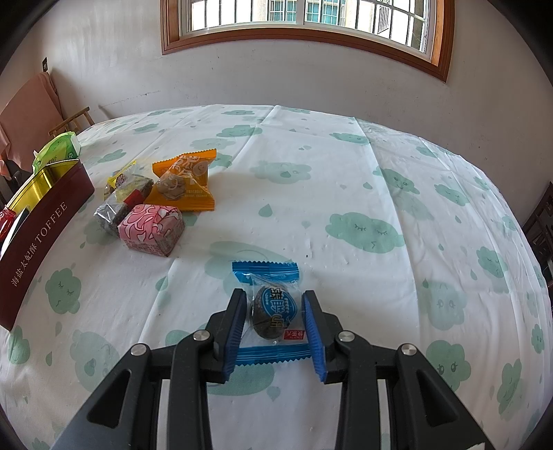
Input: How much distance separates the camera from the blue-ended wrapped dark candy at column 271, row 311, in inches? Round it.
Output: 4
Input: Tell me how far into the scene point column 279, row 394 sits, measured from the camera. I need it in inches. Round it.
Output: 4
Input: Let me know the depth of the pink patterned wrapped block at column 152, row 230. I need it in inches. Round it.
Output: 5
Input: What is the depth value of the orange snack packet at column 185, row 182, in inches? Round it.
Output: 7
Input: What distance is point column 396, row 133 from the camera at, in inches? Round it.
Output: 14
